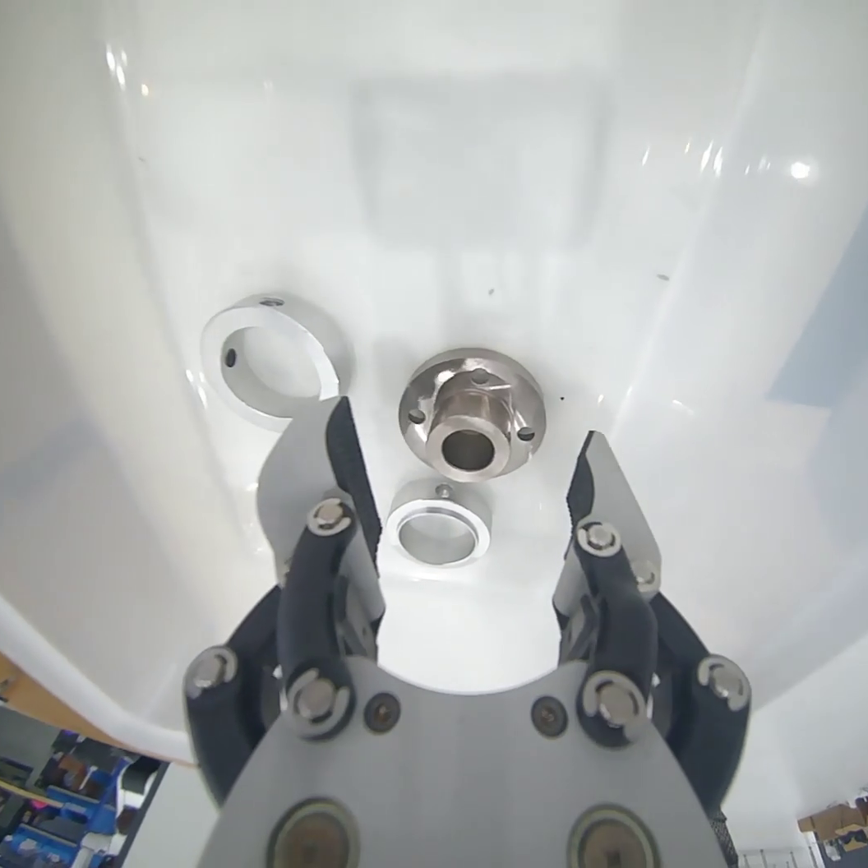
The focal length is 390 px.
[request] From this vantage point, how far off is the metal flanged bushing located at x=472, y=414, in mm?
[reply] It's about 129 millimetres away.
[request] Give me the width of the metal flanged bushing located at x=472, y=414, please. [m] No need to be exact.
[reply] About 0.05 metres across.
